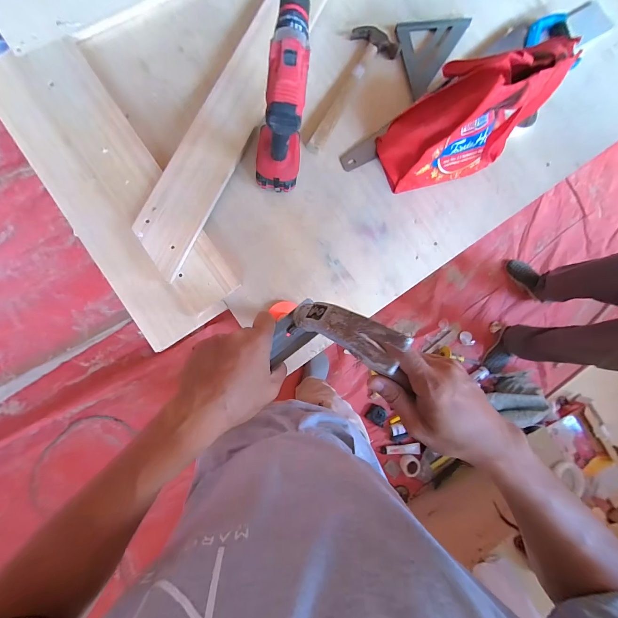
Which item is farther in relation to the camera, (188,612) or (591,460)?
(591,460)

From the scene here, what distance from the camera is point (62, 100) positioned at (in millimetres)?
526

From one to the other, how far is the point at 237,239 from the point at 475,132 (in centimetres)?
46.0

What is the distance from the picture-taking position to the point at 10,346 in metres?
1.188

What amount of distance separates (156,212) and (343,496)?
0.520 meters

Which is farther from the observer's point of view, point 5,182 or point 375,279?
point 5,182

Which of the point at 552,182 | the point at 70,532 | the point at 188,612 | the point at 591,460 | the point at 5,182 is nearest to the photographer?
the point at 188,612

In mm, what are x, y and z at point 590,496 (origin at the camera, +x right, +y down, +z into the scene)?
(1356, 902, 1431)

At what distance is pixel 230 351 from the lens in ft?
0.920

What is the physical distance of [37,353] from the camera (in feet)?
4.016

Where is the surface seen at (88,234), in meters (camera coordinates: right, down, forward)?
(-0.387, -0.131, 0.521)

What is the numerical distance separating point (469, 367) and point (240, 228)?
1.280 m

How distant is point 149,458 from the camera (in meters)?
0.248

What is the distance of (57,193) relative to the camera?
1.714ft

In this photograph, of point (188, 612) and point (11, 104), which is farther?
point (11, 104)

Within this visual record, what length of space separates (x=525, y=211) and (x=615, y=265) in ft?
1.848

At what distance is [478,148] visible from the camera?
1.782 feet

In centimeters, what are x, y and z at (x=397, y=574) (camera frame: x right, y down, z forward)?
(6.4, 19.0, 21.3)

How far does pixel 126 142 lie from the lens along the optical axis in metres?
0.546

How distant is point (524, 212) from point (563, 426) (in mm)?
1066

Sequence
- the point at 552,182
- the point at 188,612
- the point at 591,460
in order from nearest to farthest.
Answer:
the point at 188,612, the point at 552,182, the point at 591,460

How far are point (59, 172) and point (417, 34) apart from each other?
30.56 inches

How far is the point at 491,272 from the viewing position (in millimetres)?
1512
